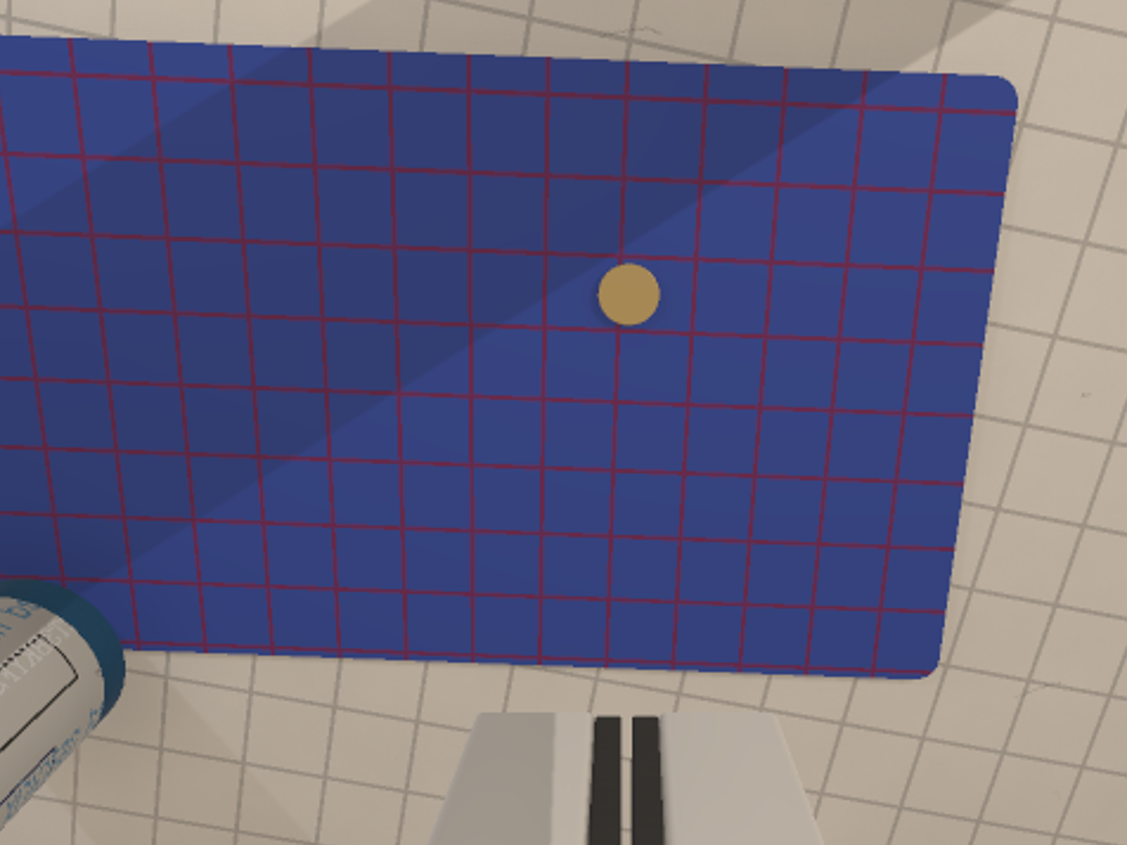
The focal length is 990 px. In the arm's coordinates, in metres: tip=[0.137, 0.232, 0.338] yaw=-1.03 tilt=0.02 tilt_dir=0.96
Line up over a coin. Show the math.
Coin: pixel (628, 294)
Going straight down, the gripper lands at: (635, 308)
Offset right in the image ~ -0.002 m
Offset up in the image ~ 0.005 m
Image right, in the arm's axes = (cos(yaw), sin(yaw)) = (cos(-1.03), sin(-1.03)) = (0.515, -0.857)
Image up, in the arm's axes = (-sin(yaw), cos(yaw)) = (0.857, 0.515)
Move = offset right * image right + offset up * image up = -0.002 * (0.515, -0.857) + 0.005 * (0.857, 0.515) = (0.003, 0.004) m
New position = tip + move = (0.137, 0.232) + (0.003, 0.004) = (0.140, 0.236) m
Length of the move = sqrt(0.003**2 + 0.004**2) = 0.005 m
Lined up already (within 0.02 m)? 0.005 < 0.02, so yes
